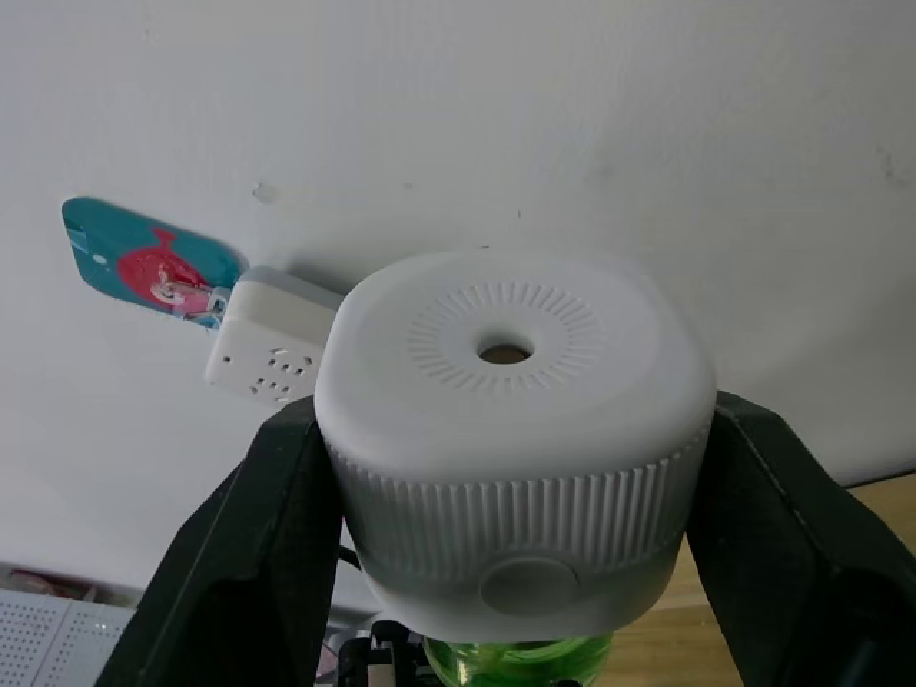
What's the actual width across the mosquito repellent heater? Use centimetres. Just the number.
4.9
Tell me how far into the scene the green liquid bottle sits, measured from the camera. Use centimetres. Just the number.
9.6
